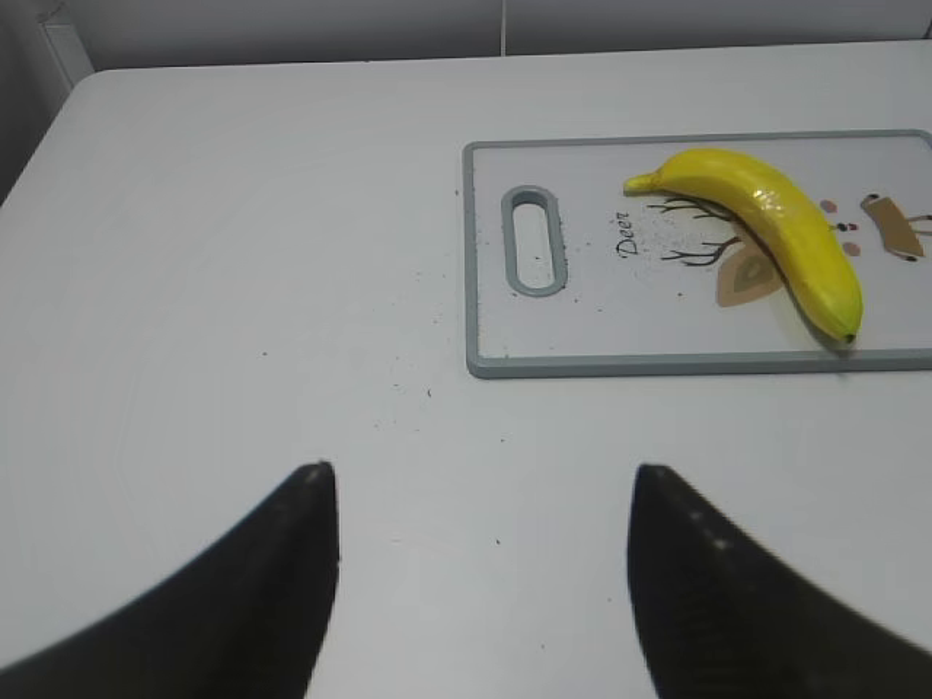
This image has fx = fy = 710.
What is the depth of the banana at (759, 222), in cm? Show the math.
Physical size ≈ 16.1 cm
Opposite edges: (668, 158), (862, 294)
Size in the image = √((862 - 668)² + (294 - 158)²) = 237 px
Distance from the camera = focal length · physical size / size in the image = 710 · 16.1 / 237 = 48.2 cm
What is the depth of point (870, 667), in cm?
6.5
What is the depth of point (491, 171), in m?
0.538
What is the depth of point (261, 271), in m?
0.481
